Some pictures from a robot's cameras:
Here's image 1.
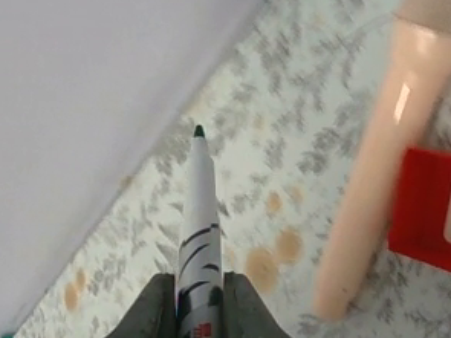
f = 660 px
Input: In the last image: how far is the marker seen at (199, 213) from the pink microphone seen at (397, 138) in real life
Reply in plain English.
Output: That's roughly 27.9 centimetres.
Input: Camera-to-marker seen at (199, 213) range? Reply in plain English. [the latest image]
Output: Roughly 15.4 centimetres from the viewpoint.
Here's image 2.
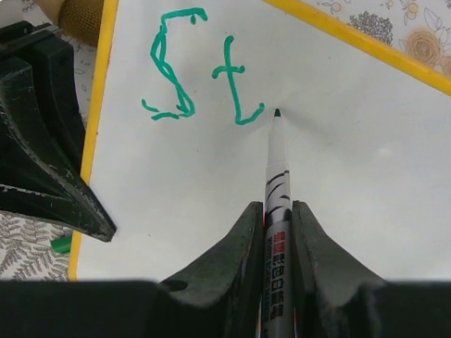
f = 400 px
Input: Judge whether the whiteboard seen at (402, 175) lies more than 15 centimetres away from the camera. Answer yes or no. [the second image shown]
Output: Yes.
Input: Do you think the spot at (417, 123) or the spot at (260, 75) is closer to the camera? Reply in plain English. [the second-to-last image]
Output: Pretty sure it's the spot at (417, 123).
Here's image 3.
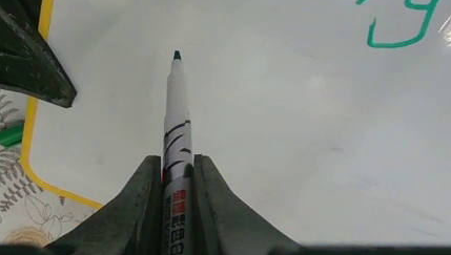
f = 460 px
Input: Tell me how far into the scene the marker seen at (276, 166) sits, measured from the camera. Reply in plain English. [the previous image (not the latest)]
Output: The camera is 14.6 centimetres from the marker seen at (276, 166).
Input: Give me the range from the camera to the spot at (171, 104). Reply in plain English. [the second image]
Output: It's roughly 20.7 centimetres from the lens.
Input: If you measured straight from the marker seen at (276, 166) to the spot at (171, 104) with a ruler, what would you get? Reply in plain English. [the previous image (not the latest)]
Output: I'd say 8.2 centimetres.
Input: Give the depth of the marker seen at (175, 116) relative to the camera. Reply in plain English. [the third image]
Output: The marker seen at (175, 116) sits about 15.7 centimetres away.
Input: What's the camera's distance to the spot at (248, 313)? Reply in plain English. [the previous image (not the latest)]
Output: 7.8 centimetres.
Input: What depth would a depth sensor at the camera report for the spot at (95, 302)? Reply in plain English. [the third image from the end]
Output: About 78.8 centimetres from the camera.
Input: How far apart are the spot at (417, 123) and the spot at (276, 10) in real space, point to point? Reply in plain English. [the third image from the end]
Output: approx 19.1 centimetres
